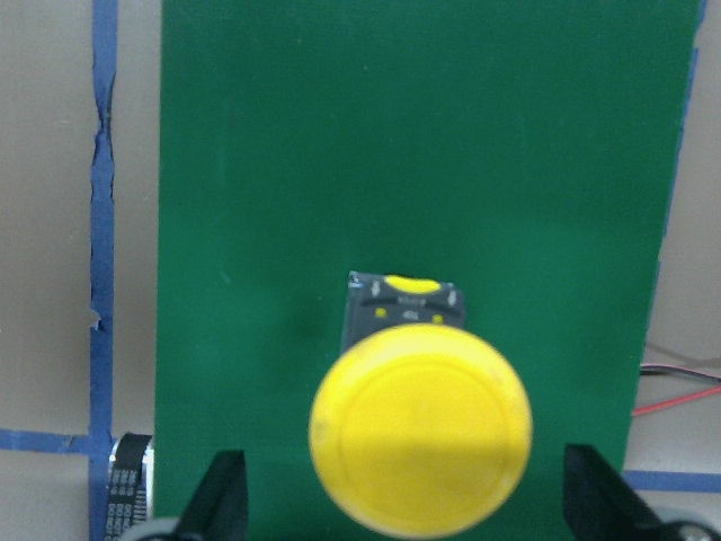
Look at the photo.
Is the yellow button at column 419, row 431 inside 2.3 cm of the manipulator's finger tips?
no
